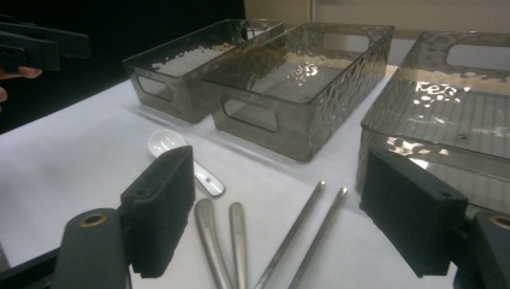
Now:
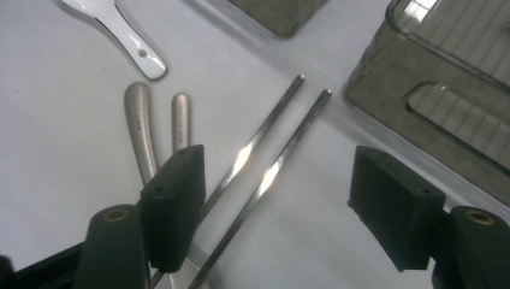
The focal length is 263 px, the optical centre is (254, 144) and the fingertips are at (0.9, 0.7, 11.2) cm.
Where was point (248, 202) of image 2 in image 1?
[299, 269]
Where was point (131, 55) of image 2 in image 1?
[201, 182]
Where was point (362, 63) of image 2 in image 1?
[360, 161]
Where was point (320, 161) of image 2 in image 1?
[352, 238]
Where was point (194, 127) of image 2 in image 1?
[247, 224]
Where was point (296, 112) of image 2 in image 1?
[323, 206]
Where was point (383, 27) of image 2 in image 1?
[362, 131]
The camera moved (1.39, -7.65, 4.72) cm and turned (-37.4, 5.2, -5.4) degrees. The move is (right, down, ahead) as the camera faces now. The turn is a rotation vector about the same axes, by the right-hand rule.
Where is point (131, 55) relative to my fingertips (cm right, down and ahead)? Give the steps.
Match in image 1: (201, 182)
Lens distortion: small
With the camera's turn undone = (201, 182) rotated by (37.4, -5.2, 5.4) degrees = (171, -12)
Parallax in y = -12 - 55 = -67 px
Pixels from centre = -12 - 144 = -156 px
Depth = (focal length * move down - pixels from centre * move ahead) / parallax = (263 * (-7.65) - (-156) * 4.72) / (-67) = (-2011.95 - (-736.32)) / (-67) = -1275.63 / (-67) = 19.0 cm
Right of the camera = (x - centre x) * depth / focal length = (131 - 254) * 19.0 / 263 = -8.9 cm
Down from the camera = (y - centre y) * depth / focal length = (55 - 144) * 19.0 / 263 = -6.4 cm
From the fingertips = (right, down, depth) - fingertips = (-8.9, -6.4, 19.0) - (0.9, 0.7, 11.2) = (-9.8, -7.1, 7.8) cm
If I closed now, would that point be between the fingertips? no
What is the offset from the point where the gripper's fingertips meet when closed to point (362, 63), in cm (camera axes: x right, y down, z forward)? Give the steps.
Match in image 1: (360, 161)
Lens distortion: small
With the camera's turn undone = (360, 161) rotated by (37.4, -5.2, 5.4) degrees = (355, -17)
Parallax in y = -17 - 63 = -80 px
Pixels from centre = -17 - 144 = -161 px
Depth = (focal length * move down - pixels from centre * move ahead) / parallax = (263 * (-7.65) - (-161) * 4.72) / (-80) = (-2011.95 - (-759.92)) / (-80) = -1252.03 / (-80) = 15.7 cm
Right of the camera = (x - centre x) * depth / focal length = (362 - 254) * 15.7 / 263 = 6.4 cm
Down from the camera = (y - centre y) * depth / focal length = (63 - 144) * 15.7 / 263 = -4.8 cm
From the fingertips = (right, down, depth) - fingertips = (6.4, -4.8, 15.7) - (0.9, 0.7, 11.2) = (5.5, -5.5, 4.5) cm
If I closed now, would that point be between the fingertips? no
